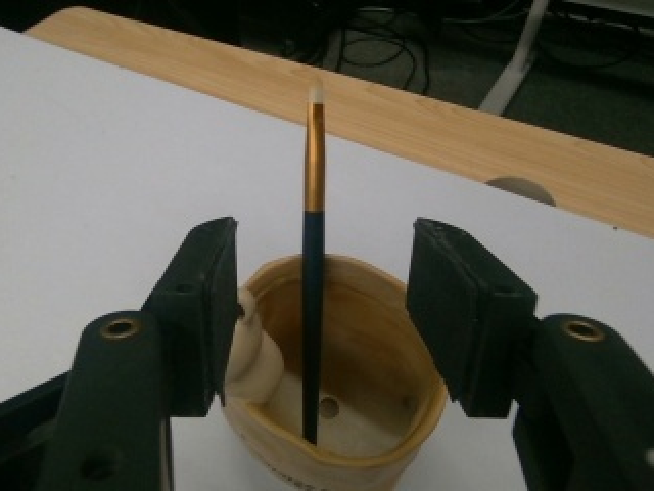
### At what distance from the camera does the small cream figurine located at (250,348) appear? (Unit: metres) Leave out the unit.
0.124

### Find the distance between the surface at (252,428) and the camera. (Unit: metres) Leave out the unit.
0.135

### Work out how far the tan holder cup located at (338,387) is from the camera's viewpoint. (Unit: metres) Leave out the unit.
0.198

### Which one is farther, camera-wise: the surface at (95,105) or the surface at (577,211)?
surface at (95,105)

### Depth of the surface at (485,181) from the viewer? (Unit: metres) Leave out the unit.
0.321

